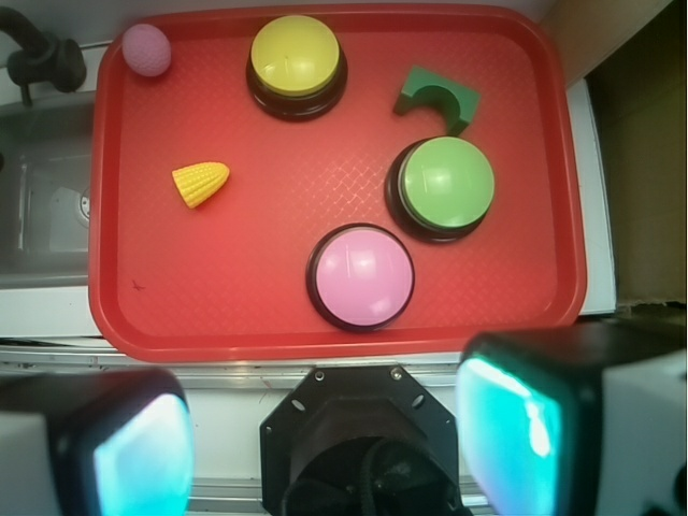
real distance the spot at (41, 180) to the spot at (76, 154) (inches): 1.6
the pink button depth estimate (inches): 10.4
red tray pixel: (269, 323)
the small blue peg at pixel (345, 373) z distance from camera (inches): Not in frame
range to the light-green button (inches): 10.8
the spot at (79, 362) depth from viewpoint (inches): 11.6
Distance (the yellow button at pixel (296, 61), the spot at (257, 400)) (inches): 11.0
